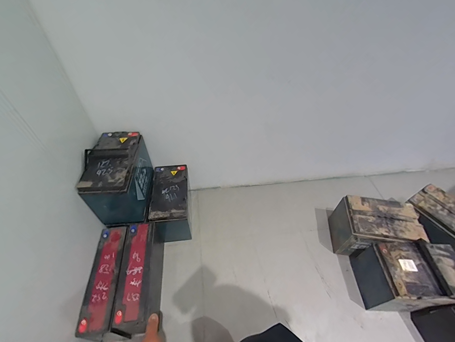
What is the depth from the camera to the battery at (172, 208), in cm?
81.6
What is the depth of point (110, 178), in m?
0.610
